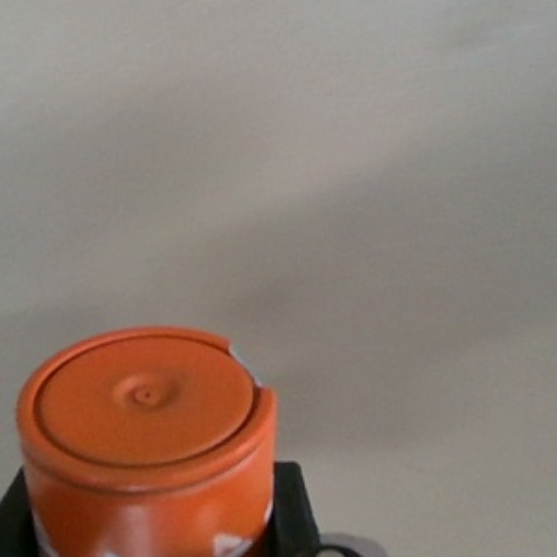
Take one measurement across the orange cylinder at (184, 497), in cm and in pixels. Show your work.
Real span ≈ 4.2 cm
Edges: (30, 497), (272, 497)
Span in pixels = 272 - 30 = 242 px
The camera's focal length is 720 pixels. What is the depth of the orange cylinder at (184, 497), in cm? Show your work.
Depth = focal length * real span / span in pixels = 720 * 4.2 / 242 = 12.5 cm
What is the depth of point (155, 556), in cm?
11.6
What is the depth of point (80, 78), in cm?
19.0
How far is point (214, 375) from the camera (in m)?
0.14
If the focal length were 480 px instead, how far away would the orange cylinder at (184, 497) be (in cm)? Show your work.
Depth = focal length * real span / span in pixels = 480 * 4.2 / 242 = 8.3 cm
